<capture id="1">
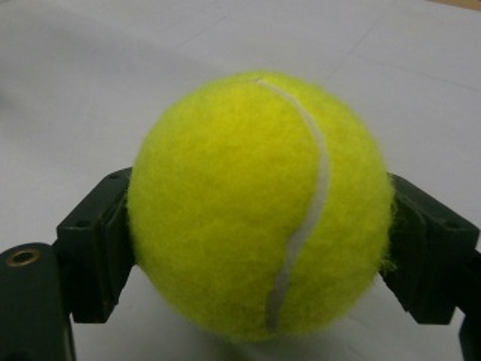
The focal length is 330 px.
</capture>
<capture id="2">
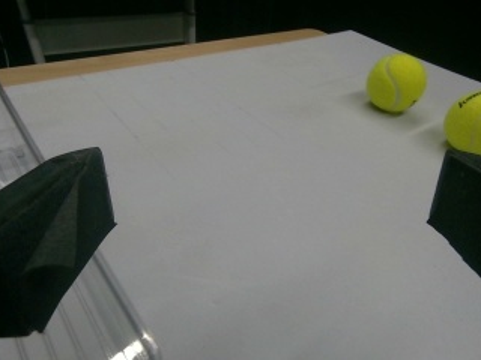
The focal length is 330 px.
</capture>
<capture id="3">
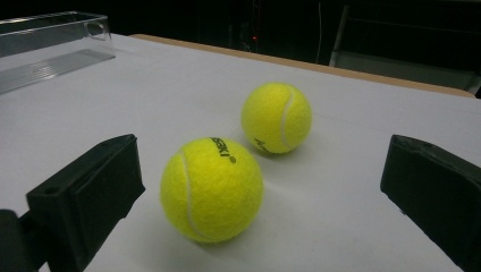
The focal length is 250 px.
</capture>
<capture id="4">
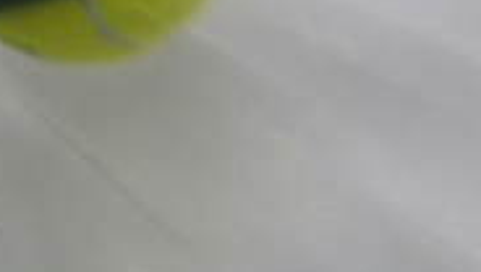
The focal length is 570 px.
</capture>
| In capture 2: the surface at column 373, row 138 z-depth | 34.2 cm |
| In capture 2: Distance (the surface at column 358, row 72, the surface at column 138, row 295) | 44.8 cm |
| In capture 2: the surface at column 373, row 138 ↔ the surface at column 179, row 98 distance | 21.8 cm |
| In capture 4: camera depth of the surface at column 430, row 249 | 16.4 cm |
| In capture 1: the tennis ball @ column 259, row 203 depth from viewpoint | 5.2 cm |
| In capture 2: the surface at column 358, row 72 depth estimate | 48.8 cm |
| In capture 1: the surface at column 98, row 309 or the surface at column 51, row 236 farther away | The surface at column 51, row 236 |
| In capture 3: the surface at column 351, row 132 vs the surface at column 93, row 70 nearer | The surface at column 351, row 132 |
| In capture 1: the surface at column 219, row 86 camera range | 6.2 cm |
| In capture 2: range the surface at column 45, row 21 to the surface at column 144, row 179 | 139.7 cm |
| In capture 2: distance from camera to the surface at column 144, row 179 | 26.1 cm |
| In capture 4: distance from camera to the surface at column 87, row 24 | 10.0 cm |
